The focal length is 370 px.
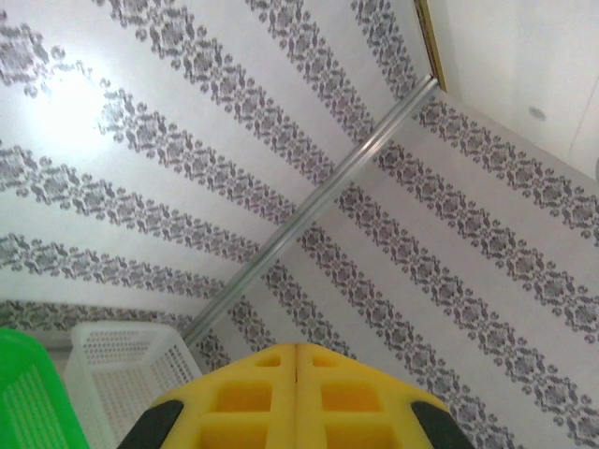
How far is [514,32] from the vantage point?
220.0cm

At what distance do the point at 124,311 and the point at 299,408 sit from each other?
0.837 meters

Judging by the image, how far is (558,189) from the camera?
68.2 cm

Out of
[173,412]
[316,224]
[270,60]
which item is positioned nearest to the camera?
[173,412]

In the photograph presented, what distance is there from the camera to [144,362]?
2.743 ft

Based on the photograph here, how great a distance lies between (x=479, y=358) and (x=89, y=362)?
754 mm

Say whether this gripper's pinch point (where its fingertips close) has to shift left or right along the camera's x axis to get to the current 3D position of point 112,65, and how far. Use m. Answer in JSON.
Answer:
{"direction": "left", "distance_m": 0.229}

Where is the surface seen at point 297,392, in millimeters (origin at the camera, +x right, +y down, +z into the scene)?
(1, 30, 67)

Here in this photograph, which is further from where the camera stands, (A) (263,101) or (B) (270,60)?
(A) (263,101)

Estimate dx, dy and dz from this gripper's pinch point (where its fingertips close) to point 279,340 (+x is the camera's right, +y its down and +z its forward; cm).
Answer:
(-3.4, 23.8, 79.1)

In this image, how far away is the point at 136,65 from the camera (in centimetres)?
47.9

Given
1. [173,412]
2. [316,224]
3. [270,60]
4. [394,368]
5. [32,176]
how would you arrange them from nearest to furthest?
[173,412]
[32,176]
[270,60]
[394,368]
[316,224]

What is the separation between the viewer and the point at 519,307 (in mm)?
668

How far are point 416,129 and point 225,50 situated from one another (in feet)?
1.626

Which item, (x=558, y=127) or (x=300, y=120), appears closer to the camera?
(x=300, y=120)

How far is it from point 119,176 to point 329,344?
1.812 ft

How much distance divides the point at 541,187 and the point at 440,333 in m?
0.340

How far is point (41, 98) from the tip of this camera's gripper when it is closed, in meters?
0.499

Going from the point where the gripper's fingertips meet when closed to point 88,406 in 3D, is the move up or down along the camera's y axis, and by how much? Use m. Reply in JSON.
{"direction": "down", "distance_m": 0.250}

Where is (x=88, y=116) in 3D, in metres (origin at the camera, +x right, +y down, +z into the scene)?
(-0.273, -0.148, 0.485)

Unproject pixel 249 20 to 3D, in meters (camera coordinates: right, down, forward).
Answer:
(-0.063, -0.299, 0.527)

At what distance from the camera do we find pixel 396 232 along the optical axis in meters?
0.812

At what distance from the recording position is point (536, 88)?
2.472 metres

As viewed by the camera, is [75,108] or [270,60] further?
[270,60]

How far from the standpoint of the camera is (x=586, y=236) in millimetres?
644

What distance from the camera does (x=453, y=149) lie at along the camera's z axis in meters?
0.796

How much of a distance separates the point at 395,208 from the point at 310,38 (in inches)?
15.79
